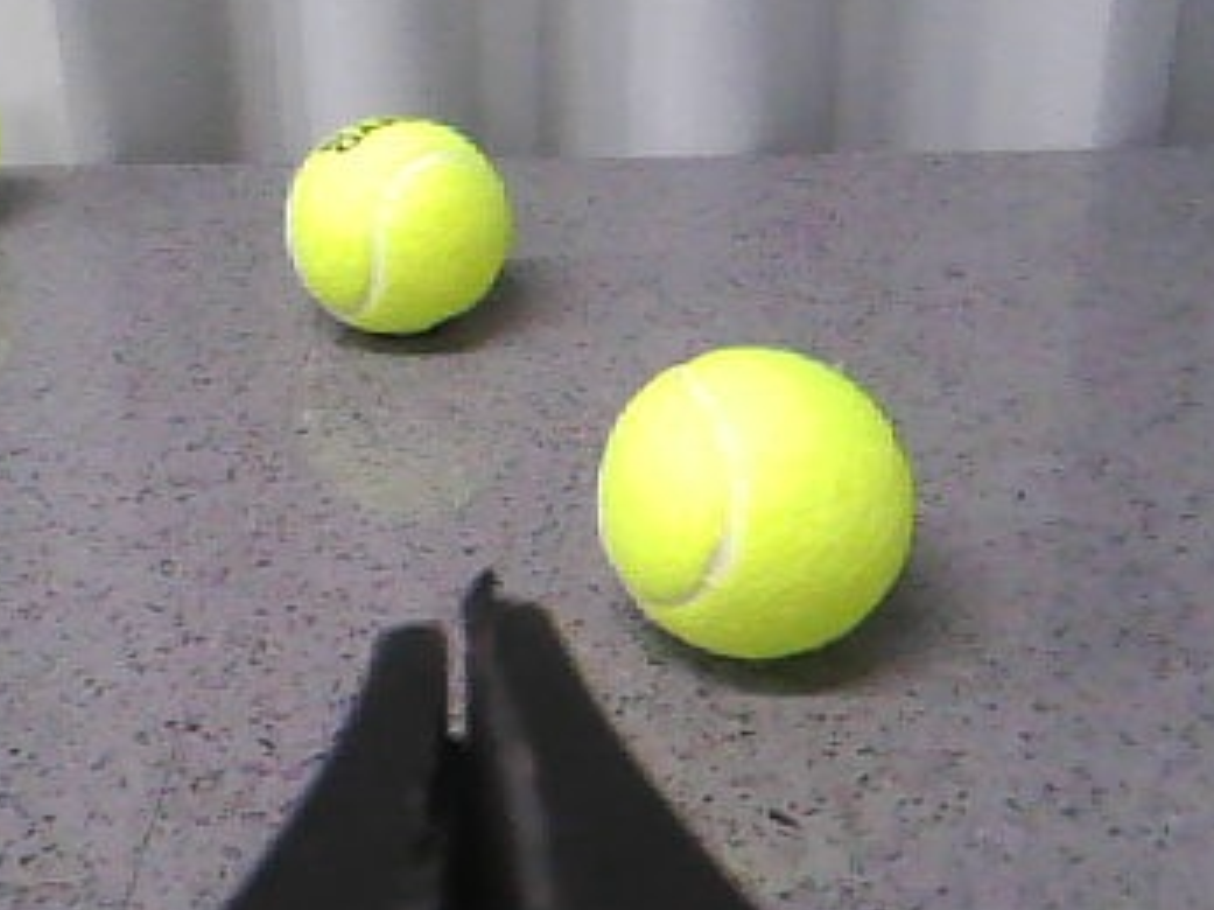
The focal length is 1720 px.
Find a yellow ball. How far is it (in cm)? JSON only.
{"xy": [750, 502], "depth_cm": 35.1}
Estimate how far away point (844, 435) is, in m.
0.361
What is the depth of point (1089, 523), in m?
0.428
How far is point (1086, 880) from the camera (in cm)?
31.8
